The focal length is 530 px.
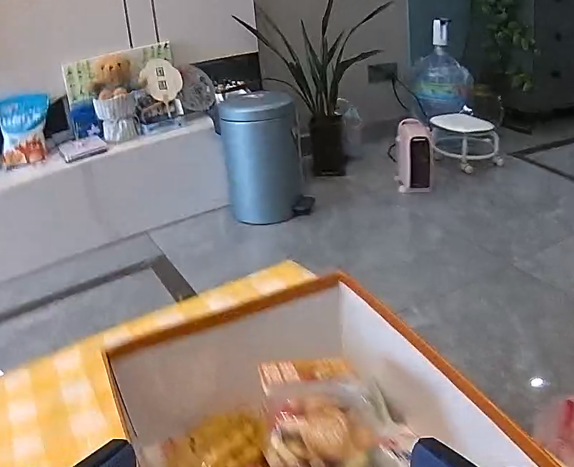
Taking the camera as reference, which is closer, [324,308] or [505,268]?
[324,308]

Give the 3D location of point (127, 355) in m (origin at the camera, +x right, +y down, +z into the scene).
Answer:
(-0.122, 0.091, 0.388)

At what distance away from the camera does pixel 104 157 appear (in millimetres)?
1599

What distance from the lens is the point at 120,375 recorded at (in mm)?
390

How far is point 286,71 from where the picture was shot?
206.3 cm

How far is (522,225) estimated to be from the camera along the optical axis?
1.611m

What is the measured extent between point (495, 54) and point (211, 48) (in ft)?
4.589

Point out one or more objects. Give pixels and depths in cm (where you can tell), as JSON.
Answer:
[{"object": "blue-grey pedal bin", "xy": [259, 158], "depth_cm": 164.5}, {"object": "orange-rimmed white box", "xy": [363, 315], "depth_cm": 42.8}, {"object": "potted plant", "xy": [327, 79], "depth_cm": 194.8}, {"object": "water bottle", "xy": [442, 83]}]

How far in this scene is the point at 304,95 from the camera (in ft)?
6.539

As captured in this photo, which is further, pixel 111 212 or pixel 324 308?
pixel 111 212

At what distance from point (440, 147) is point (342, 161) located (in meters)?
0.412

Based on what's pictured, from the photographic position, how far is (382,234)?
5.259 ft

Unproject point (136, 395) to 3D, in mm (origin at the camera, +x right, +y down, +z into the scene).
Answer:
(-122, 128, 404)

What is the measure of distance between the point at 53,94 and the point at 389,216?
1205mm

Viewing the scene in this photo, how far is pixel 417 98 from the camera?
89.59 inches

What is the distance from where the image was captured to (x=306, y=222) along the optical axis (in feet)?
5.619

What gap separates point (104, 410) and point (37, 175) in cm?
125.7

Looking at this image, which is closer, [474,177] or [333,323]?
[333,323]
